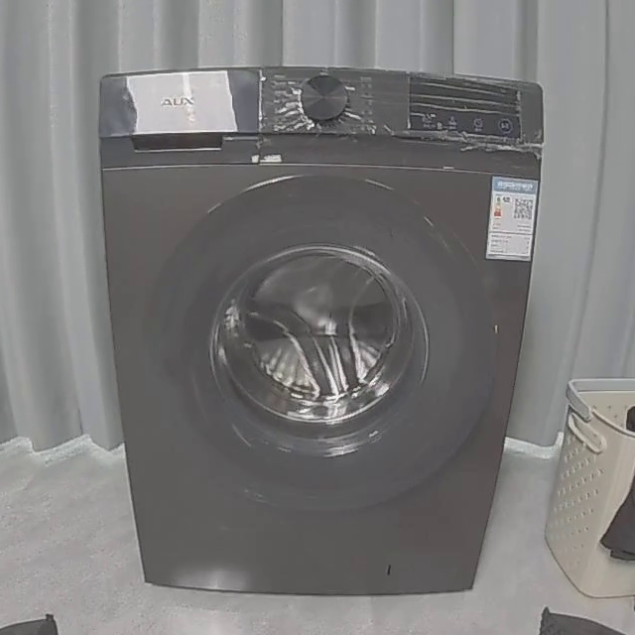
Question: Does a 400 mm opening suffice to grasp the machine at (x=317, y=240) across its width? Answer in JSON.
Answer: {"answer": false}

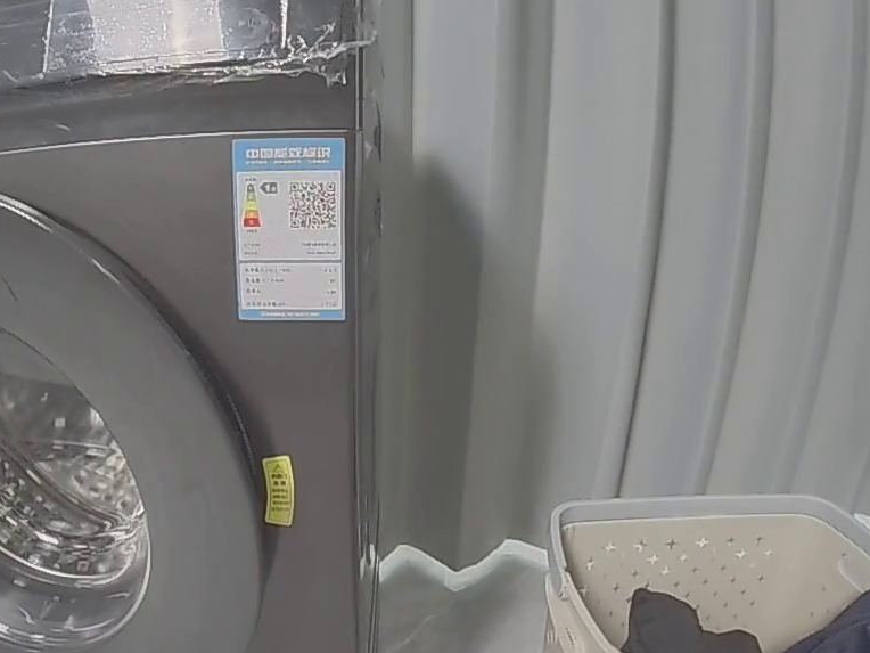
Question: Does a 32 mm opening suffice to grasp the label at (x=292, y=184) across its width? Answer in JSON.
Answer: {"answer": false}

